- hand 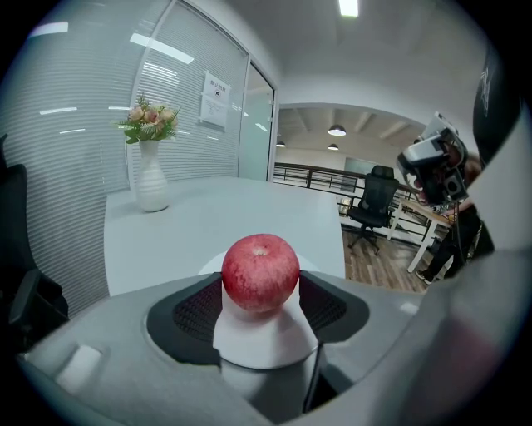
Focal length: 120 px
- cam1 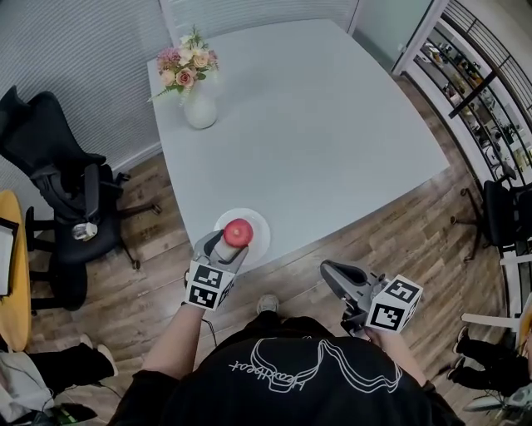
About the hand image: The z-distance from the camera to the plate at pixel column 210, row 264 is 15cm.
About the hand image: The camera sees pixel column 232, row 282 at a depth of 8cm.
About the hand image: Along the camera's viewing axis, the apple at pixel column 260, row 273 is 8cm out.
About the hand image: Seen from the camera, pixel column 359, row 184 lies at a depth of 208cm.
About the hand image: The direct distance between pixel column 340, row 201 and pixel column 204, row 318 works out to 268cm.
